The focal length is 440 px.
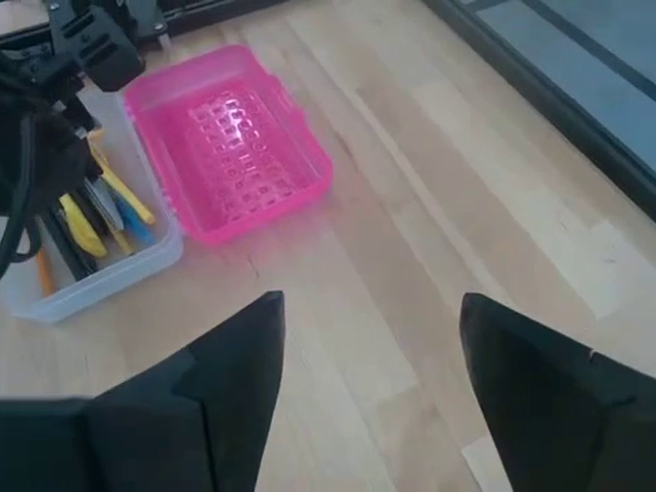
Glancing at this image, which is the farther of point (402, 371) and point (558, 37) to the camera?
point (558, 37)

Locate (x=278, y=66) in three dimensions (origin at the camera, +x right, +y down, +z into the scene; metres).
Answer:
(-0.055, -0.198, 0.480)

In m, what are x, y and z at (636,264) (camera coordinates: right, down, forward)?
(0.236, 0.014, 0.330)

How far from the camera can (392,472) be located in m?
0.266

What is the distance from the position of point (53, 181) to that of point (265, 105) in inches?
9.15

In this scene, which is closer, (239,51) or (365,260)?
(365,260)

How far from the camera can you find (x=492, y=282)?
33.0cm

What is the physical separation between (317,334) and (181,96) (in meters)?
0.298

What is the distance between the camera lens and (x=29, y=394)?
0.306m

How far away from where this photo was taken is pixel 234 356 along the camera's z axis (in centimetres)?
7.0

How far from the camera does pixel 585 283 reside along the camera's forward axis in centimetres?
32.5

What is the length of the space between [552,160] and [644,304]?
0.144 m

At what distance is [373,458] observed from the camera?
0.890 ft

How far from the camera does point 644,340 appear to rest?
29.9 centimetres

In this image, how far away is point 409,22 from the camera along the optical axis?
0.509 metres

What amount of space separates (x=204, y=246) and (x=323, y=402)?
6.28 inches

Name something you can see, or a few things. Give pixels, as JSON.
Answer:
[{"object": "supply box", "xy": [107, 268]}]
